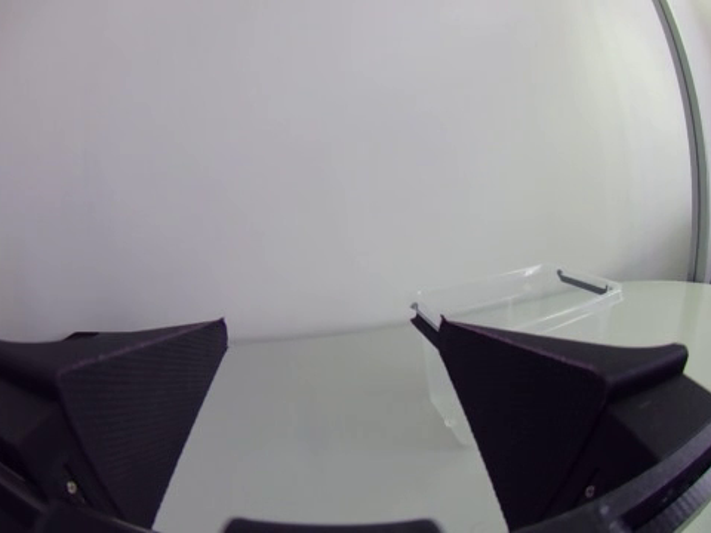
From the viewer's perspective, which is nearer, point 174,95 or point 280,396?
point 280,396

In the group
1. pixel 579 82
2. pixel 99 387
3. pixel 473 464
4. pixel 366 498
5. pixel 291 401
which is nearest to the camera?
pixel 99 387

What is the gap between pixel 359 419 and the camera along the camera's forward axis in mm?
477

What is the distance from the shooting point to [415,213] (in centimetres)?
76.6

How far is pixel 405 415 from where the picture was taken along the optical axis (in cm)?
47.5

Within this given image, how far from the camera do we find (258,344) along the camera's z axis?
2.548ft

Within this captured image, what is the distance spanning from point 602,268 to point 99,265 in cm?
147.7

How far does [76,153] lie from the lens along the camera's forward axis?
64.6 centimetres

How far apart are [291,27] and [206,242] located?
56.1cm

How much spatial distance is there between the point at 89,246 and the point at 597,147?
1.493 meters

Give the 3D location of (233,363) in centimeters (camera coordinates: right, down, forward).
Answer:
(-26.3, 21.7, 68.1)

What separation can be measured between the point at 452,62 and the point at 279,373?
81.6 centimetres

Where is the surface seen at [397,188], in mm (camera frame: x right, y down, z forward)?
(98, -177, 750)

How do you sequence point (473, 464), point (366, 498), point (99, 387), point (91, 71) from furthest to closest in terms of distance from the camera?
point (91, 71) > point (473, 464) > point (366, 498) > point (99, 387)

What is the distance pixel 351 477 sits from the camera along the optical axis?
35.9 cm

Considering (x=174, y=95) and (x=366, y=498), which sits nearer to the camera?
(x=366, y=498)

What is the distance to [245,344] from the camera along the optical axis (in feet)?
2.544

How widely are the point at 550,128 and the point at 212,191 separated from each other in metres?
0.891

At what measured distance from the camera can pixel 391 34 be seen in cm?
66.7

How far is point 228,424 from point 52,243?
0.785 m

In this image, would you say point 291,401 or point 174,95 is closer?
point 291,401

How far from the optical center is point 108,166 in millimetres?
669

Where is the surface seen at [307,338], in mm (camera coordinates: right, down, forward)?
(-115, 175, 796)
